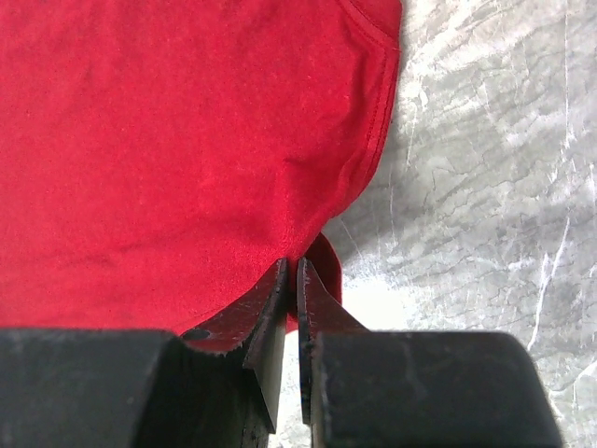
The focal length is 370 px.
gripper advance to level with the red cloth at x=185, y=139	13.4 cm
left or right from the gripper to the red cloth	left
